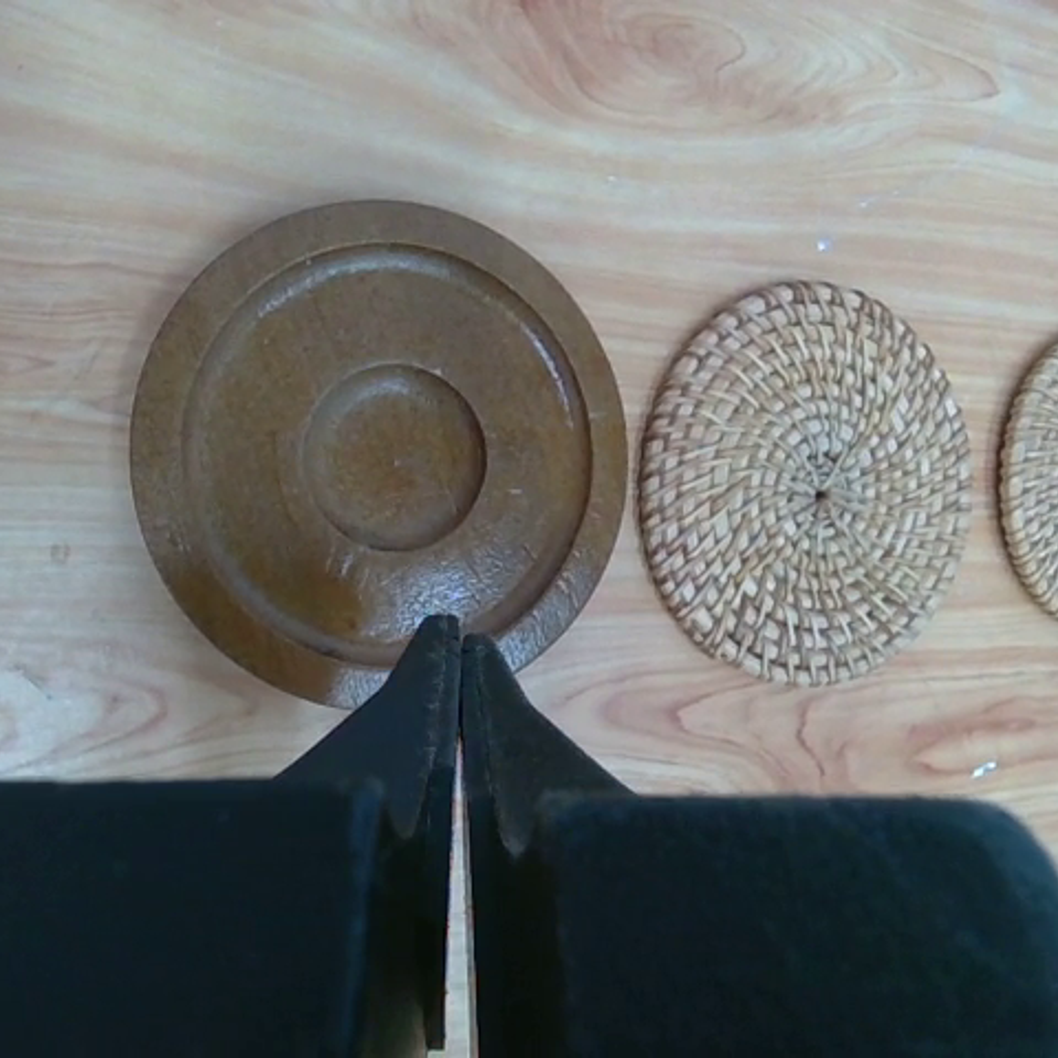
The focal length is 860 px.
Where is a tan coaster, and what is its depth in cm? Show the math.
Location: (805, 461)
Endpoints: (783, 680), (829, 286)
Apparent span = √((829 - 783)² + (680 - 286)²) = 397 px
Physical span ≈ 10.5 cm
Distance = focal length · physical span / apparent span = 860 · 10.5 / 397 = 22.7 cm
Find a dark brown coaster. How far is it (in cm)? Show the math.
Location: (378, 430)
Endpoints: (138, 503), (617, 391)
Apparent span = √((617 - 138)² + (503 - 391)²) = 492 px
Physical span ≈ 10.8 cm
Distance = focal length · physical span / apparent span = 860 · 10.8 / 492 = 18.9 cm
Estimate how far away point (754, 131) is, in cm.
22.3
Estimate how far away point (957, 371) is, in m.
0.249
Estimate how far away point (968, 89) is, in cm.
24.6
